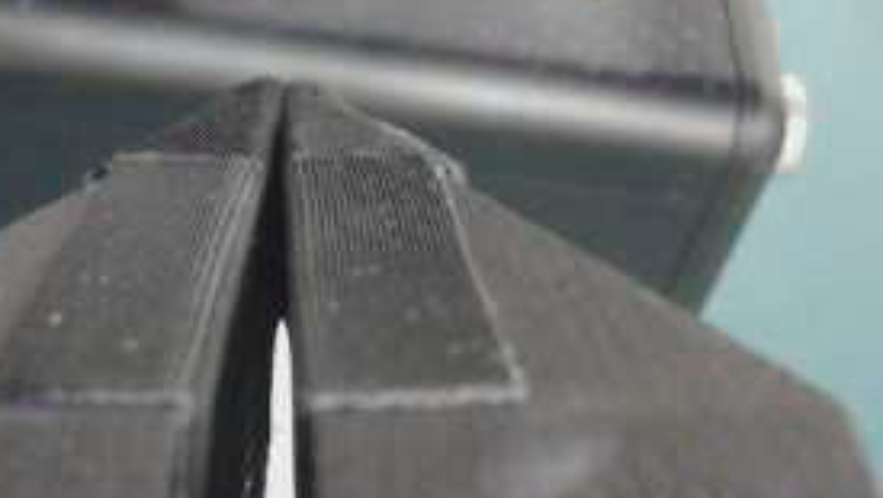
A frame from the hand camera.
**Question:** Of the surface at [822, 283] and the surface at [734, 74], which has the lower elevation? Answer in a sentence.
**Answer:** The surface at [822, 283] is lower.

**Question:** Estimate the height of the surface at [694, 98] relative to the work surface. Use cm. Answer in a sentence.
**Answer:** It's 19.3 cm up.

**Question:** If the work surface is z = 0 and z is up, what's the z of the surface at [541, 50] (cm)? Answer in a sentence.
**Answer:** Its height is 19.5 cm.

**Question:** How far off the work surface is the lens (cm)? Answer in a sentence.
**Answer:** It's 38.3 cm up.

